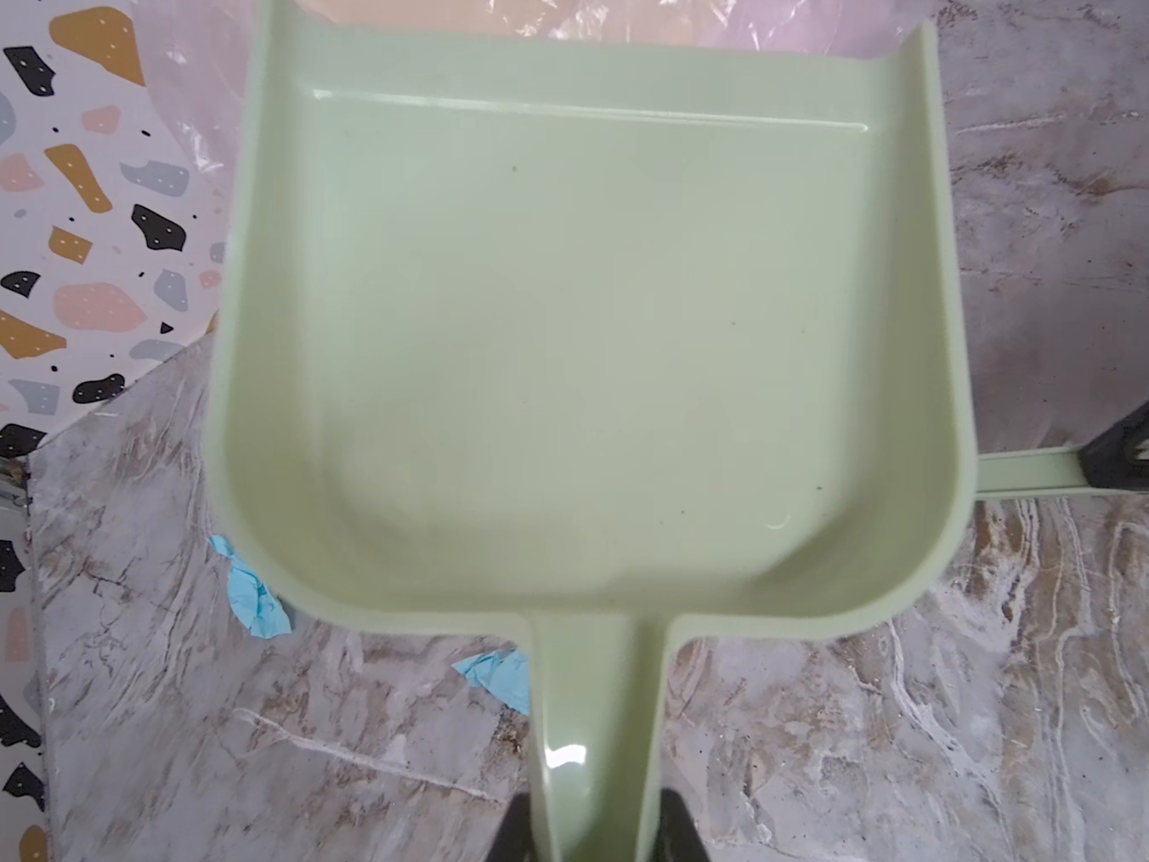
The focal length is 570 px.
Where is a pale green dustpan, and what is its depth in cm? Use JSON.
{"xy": [591, 418], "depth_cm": 11.2}
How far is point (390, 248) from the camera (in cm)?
11.3
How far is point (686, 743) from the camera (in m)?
0.329
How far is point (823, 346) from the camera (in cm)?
11.4
